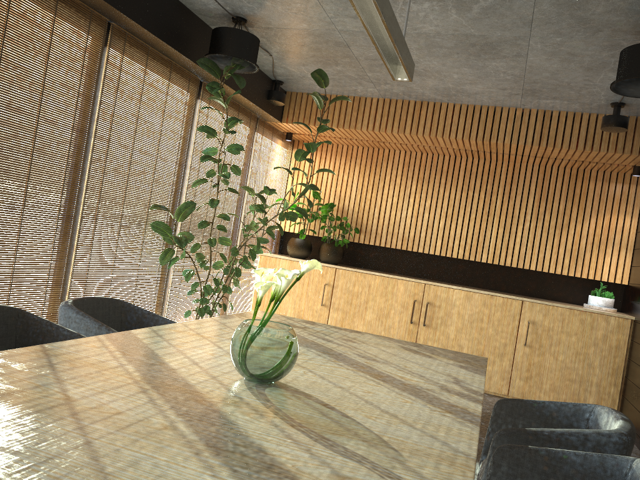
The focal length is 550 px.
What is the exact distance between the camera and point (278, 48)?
5.82 m

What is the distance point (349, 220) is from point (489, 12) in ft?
14.3

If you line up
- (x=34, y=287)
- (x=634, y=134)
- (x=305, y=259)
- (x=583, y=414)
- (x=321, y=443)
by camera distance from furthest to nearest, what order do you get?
1. (x=305, y=259)
2. (x=634, y=134)
3. (x=34, y=287)
4. (x=583, y=414)
5. (x=321, y=443)

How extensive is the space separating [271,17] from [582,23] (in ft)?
8.48

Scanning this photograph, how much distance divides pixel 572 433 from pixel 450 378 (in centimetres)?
68

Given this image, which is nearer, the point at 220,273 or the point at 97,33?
the point at 97,33

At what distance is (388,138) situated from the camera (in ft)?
24.2

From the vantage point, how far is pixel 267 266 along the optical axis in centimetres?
799

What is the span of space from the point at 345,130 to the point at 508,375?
3.76 meters

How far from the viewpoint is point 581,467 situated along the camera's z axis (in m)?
2.20

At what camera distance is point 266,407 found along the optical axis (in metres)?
2.00

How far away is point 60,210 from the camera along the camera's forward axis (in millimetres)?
4339

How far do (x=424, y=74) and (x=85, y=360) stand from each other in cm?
476

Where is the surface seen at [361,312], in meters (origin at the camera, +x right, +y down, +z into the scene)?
(0.57, 0.98, 7.54)

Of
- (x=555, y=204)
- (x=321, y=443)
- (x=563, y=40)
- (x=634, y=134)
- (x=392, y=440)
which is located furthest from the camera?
(x=555, y=204)

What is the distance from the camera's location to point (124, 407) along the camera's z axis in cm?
177

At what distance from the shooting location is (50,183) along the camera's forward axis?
13.8 feet

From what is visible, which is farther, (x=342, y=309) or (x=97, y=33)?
(x=342, y=309)

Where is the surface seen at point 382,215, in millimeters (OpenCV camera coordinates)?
(922, -353, 8135)

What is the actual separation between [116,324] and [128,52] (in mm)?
2404

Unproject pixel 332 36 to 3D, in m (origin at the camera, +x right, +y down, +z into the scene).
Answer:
(0.12, -1.93, 5.25)

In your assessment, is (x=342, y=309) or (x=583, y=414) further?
(x=342, y=309)

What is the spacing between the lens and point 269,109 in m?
7.08
